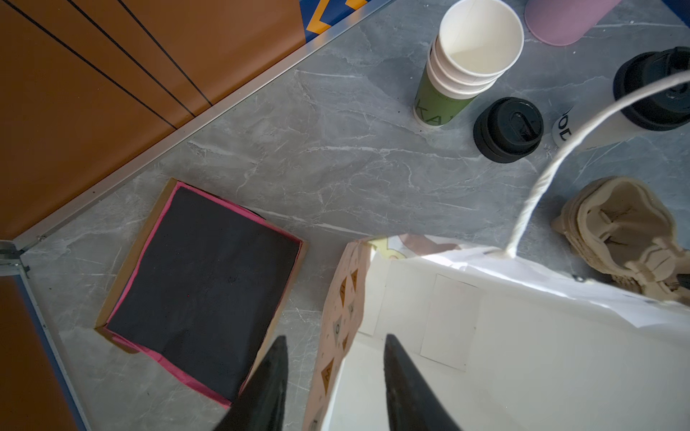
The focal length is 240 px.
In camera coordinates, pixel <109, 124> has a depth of 34.5 centimetres.
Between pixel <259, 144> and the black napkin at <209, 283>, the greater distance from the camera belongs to pixel <259, 144>.
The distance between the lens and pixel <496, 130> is 35.1 centimetres.
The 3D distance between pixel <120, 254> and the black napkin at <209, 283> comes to 17.4 centimetres.
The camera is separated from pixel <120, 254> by 37.4 centimetres.
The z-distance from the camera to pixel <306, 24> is 41.6 centimetres.
